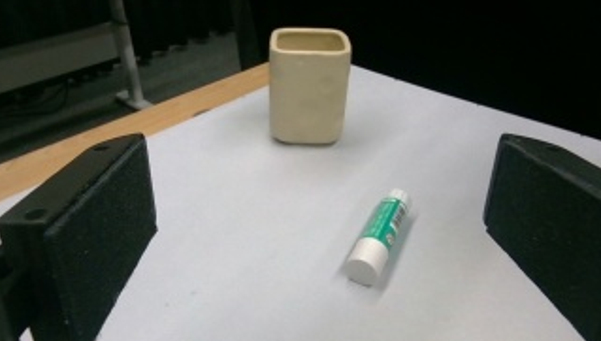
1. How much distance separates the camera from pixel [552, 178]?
Roughly 8.4cm
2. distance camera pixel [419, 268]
Roughly 31.8cm
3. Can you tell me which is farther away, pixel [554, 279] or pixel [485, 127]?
Pixel [485, 127]
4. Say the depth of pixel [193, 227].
Roughly 34.9cm
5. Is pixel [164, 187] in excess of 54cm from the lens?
No
